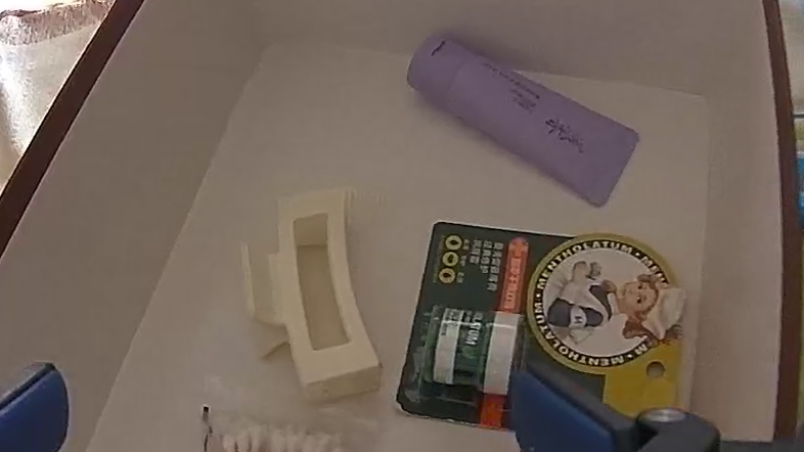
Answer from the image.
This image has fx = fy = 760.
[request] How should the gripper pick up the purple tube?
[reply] Gently around its middle, without squeezing hard.
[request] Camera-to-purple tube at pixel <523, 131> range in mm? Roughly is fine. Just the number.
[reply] 335
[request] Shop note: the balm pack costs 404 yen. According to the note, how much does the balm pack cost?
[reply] 404 yen
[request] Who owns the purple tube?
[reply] The photo can't tell us that.
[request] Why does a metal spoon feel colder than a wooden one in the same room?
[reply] Metal conducts heat away from your hand faster than wood does.
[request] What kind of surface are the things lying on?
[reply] They are lying on the plain, pale bottom of an open box or drawer with raised sides.
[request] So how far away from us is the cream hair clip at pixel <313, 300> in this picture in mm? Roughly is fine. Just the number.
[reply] 308
